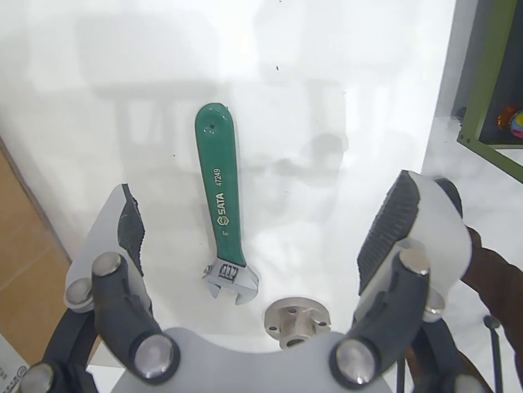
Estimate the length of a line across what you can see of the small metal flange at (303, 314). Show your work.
True size ≈ 5.5 cm
Edges: (265, 331), (324, 306)
Size in pixels = √((324 - 265)² + (331 - 306)²) = 64 px
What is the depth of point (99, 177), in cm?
16.9
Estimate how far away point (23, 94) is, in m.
0.14
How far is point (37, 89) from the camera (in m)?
0.14
